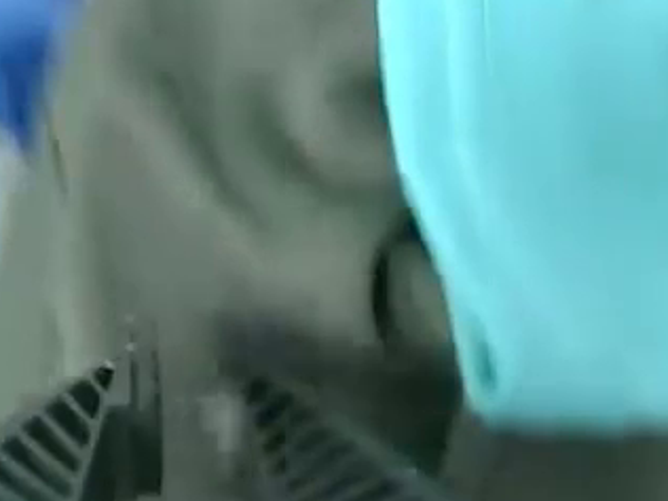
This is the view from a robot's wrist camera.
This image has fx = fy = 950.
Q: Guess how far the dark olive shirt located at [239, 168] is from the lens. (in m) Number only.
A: 0.151
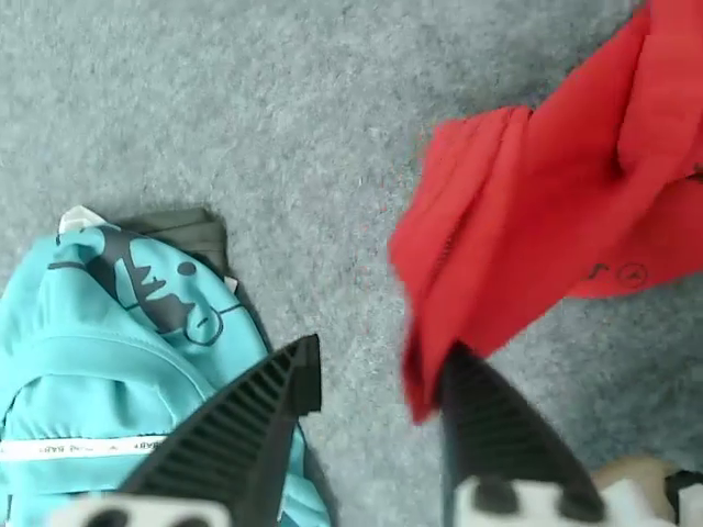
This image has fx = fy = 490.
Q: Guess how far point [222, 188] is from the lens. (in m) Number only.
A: 0.315
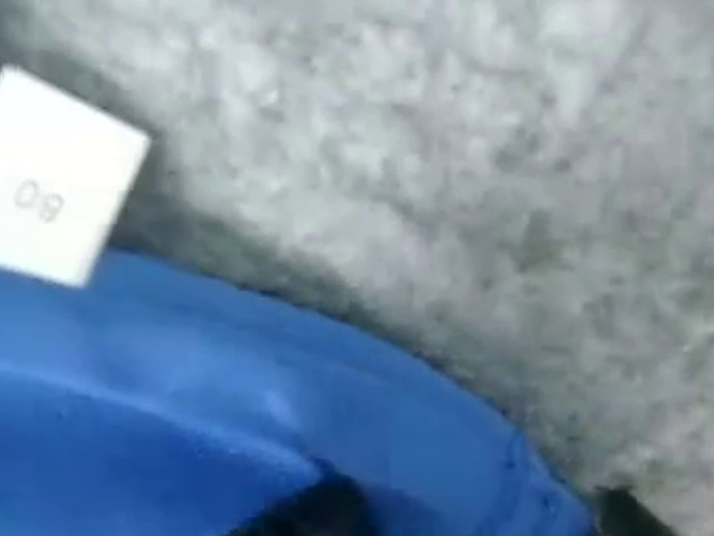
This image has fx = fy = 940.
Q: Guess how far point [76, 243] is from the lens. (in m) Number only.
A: 0.095
